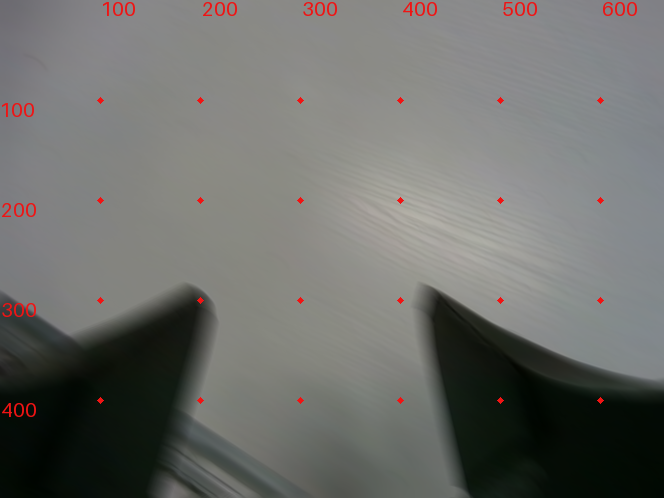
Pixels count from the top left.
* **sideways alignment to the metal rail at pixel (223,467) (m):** 0.07 to the left
